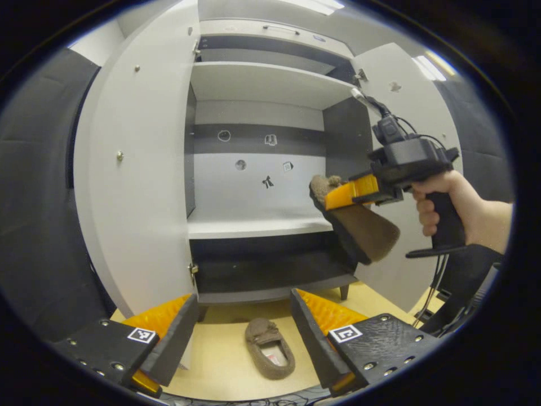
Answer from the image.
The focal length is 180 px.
Input: camera to pixel [349, 131] distance pls
Say it as you would aloud.
Output: fifty-one centimetres
Input: which is nearer, pixel [335, 108] or pixel [205, 320]
Output: pixel [205, 320]
Input: So is pixel [98, 283] further from the camera than 30 centimetres, would you say? (yes/no)
Output: yes
Input: Which object, pixel [287, 285] or pixel [243, 202], has more distance to the camera?
Output: pixel [243, 202]
Input: distance camera pixel [212, 314]
Say it as you would aloud.
Output: thirty-eight centimetres
Input: I need the actual distance from pixel [205, 320] to pixel [212, 314], not the on-screen one. Say it as you would aloud.
Output: three centimetres
